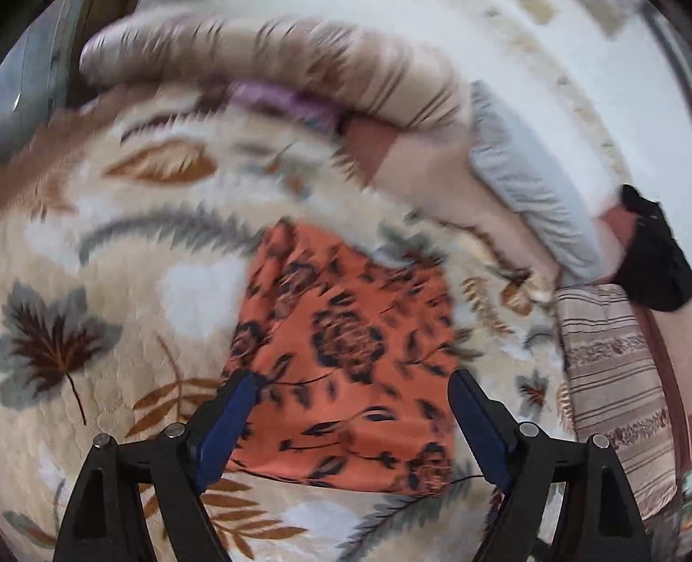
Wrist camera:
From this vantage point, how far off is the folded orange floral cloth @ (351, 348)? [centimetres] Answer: 23.6cm
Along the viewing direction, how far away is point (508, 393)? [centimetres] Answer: 38.8cm
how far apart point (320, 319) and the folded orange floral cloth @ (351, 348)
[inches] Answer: 1.4in
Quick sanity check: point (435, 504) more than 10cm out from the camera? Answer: Yes
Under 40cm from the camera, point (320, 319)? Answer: Yes
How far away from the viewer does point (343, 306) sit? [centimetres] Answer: 25.2cm
